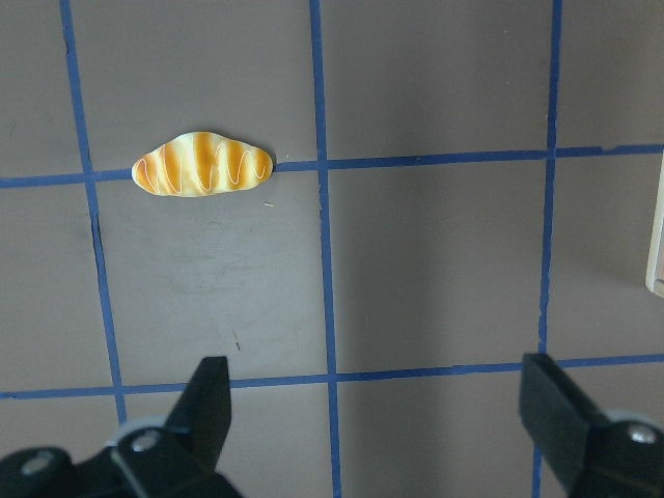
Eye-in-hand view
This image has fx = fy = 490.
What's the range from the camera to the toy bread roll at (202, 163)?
I'd estimate 46.2 centimetres.

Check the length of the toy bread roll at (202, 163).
13.3 centimetres, roughly.

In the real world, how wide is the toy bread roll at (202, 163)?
Around 6.0 centimetres across.

